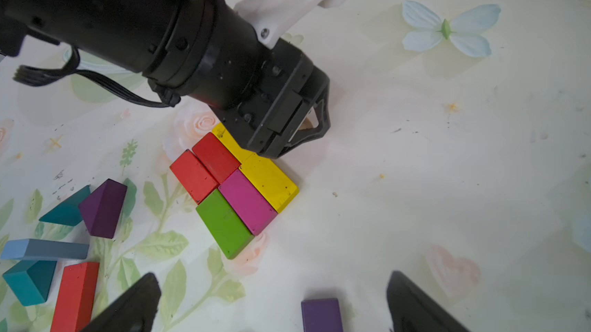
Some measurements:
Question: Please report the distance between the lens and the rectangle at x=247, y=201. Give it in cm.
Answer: approx. 22.9 centimetres

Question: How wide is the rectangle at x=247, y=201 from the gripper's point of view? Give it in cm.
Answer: approx. 2.9 centimetres

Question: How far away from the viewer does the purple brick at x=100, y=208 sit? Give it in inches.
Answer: approx. 9.8 inches

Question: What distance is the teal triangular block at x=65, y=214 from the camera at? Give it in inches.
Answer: approx. 10.2 inches

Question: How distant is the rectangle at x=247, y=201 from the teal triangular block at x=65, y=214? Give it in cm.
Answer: approx. 21.0 centimetres

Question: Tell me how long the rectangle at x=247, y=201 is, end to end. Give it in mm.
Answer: approx. 62 millimetres

